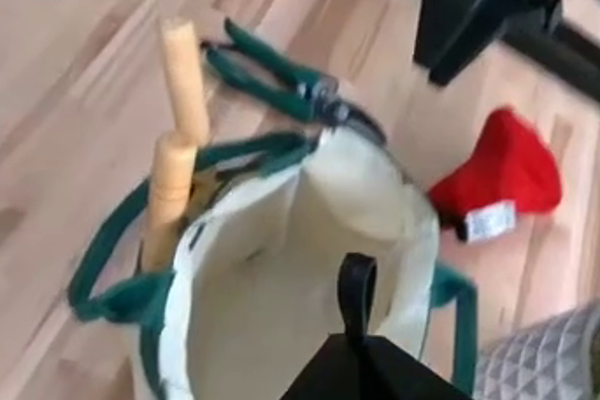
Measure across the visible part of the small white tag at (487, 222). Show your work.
Actual span ≈ 4.0 cm
Endpoints: (465, 230), (514, 214)
Span in pixels = √((514 - 465)² + (230 - 214)²) = 52 px
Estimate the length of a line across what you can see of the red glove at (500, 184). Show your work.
Actual span ≈ 7.6 cm
Endpoints: (469, 159), (535, 213)
Span in pixels = √((535 - 469)² + (213 - 159)²) = 85 px
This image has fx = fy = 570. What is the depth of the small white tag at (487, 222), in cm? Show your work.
Depth = focal length × actual span / span in pixels = 570 × 4.0 / 52 = 43.8 cm
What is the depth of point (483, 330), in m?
0.471
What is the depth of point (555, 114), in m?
0.615
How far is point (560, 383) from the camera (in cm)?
34.1
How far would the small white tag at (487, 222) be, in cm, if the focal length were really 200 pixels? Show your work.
Depth = focal length × actual span / span in pixels = 200 × 4.0 / 52 = 15.4 cm
